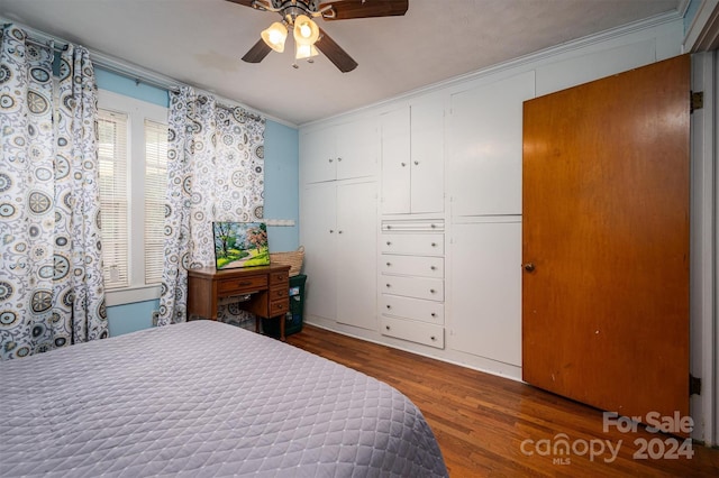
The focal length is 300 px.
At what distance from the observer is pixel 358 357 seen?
9.48 ft

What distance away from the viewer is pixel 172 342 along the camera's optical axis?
1449 millimetres

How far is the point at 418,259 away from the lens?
295 centimetres

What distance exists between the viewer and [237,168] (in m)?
3.23

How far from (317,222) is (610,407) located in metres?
3.13

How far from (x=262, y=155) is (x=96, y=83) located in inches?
58.6

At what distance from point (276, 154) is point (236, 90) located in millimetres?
876

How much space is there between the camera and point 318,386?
42.2 inches

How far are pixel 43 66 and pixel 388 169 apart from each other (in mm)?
2754

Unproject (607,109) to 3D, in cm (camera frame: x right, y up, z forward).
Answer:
(161, 84, 194)

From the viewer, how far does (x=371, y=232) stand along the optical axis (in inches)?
130

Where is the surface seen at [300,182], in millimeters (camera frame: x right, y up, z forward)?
(-780, 751, 3938)

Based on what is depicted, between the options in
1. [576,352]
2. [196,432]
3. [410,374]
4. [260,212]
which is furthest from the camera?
[260,212]

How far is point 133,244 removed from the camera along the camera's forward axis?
8.27ft

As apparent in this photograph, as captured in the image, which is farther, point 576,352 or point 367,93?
point 367,93

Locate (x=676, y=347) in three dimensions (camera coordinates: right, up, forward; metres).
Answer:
(1.82, -0.62, 1.71)

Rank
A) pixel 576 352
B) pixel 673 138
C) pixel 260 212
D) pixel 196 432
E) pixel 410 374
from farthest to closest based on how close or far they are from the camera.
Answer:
pixel 260 212
pixel 410 374
pixel 576 352
pixel 673 138
pixel 196 432

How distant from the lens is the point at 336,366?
1253 mm

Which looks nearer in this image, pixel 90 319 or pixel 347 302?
pixel 90 319

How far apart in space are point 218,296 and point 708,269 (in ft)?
10.9

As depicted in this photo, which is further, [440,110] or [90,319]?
[440,110]

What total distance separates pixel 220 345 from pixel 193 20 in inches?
80.2

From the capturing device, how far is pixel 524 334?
90.0 inches
